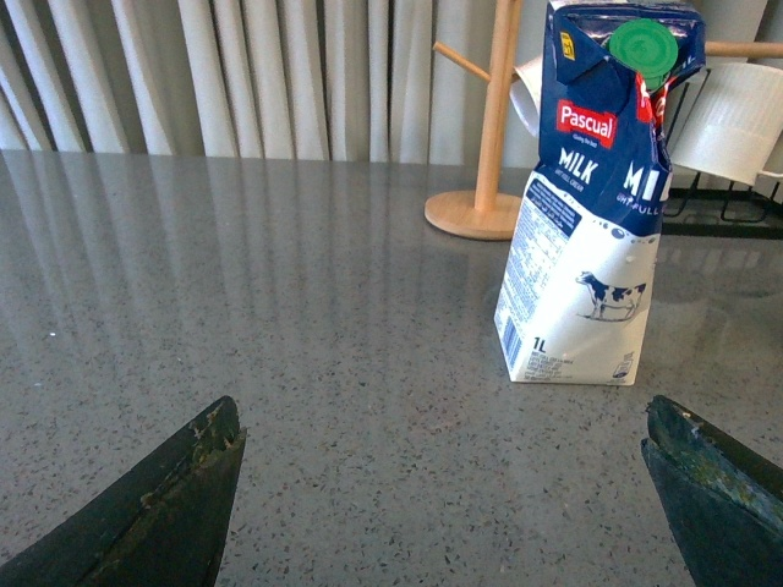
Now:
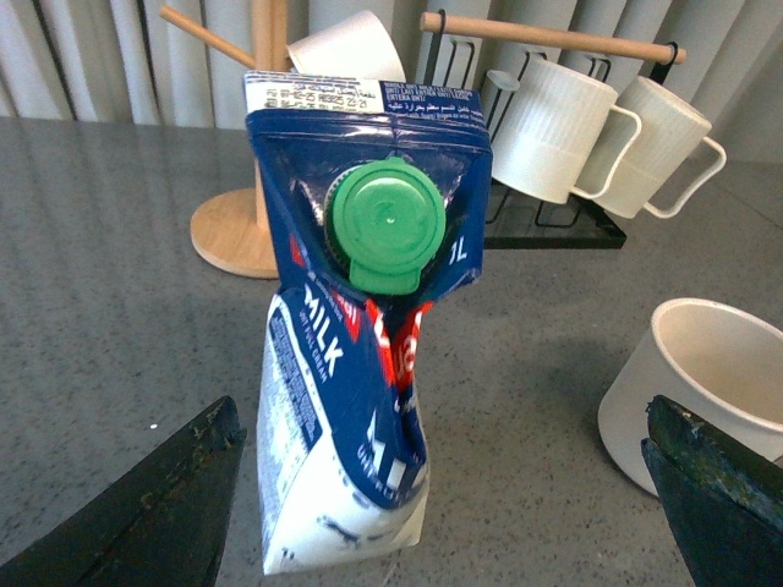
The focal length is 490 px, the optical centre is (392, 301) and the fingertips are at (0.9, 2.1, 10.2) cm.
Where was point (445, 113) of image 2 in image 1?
[671, 6]
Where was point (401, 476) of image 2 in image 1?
[654, 184]
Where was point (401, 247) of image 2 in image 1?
[650, 63]
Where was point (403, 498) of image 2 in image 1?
[652, 212]
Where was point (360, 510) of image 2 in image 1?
[616, 243]
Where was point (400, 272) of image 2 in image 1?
[649, 77]
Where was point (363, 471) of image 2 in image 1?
[623, 205]
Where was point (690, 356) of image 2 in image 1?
out of view
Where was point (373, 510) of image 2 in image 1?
[627, 238]
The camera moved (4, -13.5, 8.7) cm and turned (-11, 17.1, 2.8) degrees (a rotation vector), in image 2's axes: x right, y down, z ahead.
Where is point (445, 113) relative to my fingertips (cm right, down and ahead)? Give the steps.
Same point in image 1: (671, 6)
Lens distortion: small
With the camera's turn undone = (671, 6) rotated by (11, -17.1, -2.8) degrees = (509, -105)
Parallax in y = -105 - 113 = -218 px
Pixels from centre = -105 - 301 = -406 px
Depth = (focal length * move down - pixels from centre * move ahead) / parallax = (490 * (-13.5) - (-406) * 8.7) / (-218) = (-6615 - (-3532.2)) / (-218) = -3082.8 / (-218) = 14.1 cm
Right of the camera = (x - centre x) * depth / focal length = (445 - 392) * 14.1 / 490 = 1.5 cm
Down from the camera = (y - centre y) * depth / focal length = (113 - 301) * 14.1 / 490 = -5.4 cm
Offset = (right, down, depth) - fingertips = (1.5, -5.4, 14.1) - (0.9, 2.1, 10.2) = (0.6, -7.5, 3.9) cm
Is that point where the fingertips would close? no
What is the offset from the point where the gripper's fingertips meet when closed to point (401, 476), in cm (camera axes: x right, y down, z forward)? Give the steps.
Same point in image 1: (654, 184)
Lens distortion: small
With the camera's turn undone = (654, 184) rotated by (11, -17.1, -2.8) degrees = (490, 87)
Parallax in y = 87 - 476 = -389 px
Pixels from centre = 87 - 301 = -214 px
Depth = (focal length * move down - pixels from centre * move ahead) / parallax = (490 * (-13.5) - (-214) * 8.7) / (-389) = (-6615 - (-1861.8)) / (-389) = -4753.2 / (-389) = 12.2 cm
Right of the camera = (x - centre x) * depth / focal length = (401 - 392) * 12.2 / 490 = 0.2 cm
Down from the camera = (y - centre y) * depth / focal length = (476 - 301) * 12.2 / 490 = 4.4 cm
Offset = (right, down, depth) - fingertips = (0.2, 4.4, 12.2) - (0.9, 2.1, 10.2) = (-0.7, 2.3, 2.0) cm
Is that point where the fingertips would close? no
